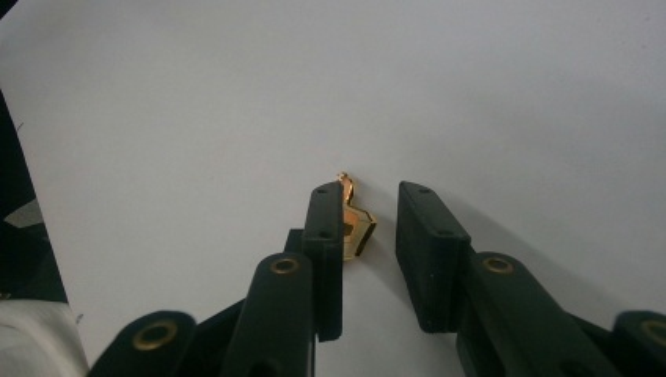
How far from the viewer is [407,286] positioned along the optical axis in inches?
4.26

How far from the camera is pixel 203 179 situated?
6.64 inches

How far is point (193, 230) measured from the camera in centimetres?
15.9

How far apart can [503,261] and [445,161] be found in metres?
0.060

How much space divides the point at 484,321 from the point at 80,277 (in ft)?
0.660

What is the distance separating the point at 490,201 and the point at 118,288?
0.563ft

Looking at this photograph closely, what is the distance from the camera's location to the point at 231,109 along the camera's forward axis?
179 mm

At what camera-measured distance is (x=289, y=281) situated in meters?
0.064

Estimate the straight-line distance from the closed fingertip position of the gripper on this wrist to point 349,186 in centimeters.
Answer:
2.2

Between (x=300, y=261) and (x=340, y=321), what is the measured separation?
0.059ft

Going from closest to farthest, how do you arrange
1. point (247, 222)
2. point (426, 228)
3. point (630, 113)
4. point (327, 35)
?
point (426, 228)
point (630, 113)
point (247, 222)
point (327, 35)

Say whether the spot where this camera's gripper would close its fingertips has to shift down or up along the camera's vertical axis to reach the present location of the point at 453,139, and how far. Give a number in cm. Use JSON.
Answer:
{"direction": "up", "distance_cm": 2.5}

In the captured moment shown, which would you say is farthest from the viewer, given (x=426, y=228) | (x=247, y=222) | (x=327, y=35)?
(x=327, y=35)

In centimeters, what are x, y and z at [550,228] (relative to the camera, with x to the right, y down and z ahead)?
(6.6, 1.2, 10.3)

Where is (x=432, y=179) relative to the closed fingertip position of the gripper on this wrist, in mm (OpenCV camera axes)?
(27, -10, 11)

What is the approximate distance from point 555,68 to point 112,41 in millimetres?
296

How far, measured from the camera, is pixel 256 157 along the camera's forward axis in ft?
0.521

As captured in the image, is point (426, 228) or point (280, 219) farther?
point (280, 219)

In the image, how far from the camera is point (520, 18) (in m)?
0.136

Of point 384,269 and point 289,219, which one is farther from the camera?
point 289,219

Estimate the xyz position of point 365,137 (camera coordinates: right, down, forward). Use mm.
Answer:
(13, -21, 141)

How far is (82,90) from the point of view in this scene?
252 millimetres

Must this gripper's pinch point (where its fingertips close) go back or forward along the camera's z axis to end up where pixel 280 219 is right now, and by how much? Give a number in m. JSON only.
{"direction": "forward", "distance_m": 0.028}

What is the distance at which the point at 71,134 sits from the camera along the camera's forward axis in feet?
0.773

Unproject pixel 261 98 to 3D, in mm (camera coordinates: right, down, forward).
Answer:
(-36, -46, 173)

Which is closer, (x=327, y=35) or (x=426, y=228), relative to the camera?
(x=426, y=228)
